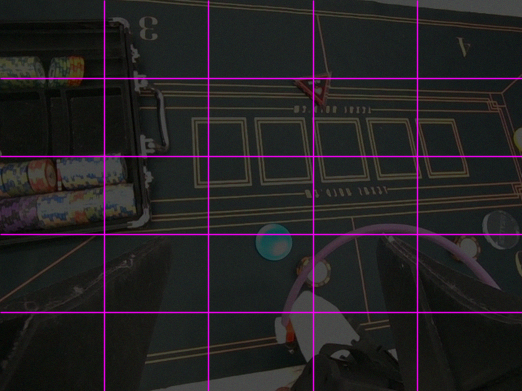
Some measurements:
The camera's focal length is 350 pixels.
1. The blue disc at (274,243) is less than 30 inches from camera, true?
Yes.
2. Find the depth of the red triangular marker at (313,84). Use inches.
Around 22 inches.
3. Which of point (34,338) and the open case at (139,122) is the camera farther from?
My answer is the open case at (139,122).
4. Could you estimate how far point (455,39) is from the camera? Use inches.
About 26 inches from the camera.
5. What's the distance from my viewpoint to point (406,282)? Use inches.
About 4 inches from the camera.
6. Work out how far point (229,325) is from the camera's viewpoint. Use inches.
18 inches, roughly.
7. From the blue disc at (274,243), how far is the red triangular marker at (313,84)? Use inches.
Straight line: 11 inches.
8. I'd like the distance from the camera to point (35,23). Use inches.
Maybe 20 inches.
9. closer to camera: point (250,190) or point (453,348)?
Point (453,348) sits closer.
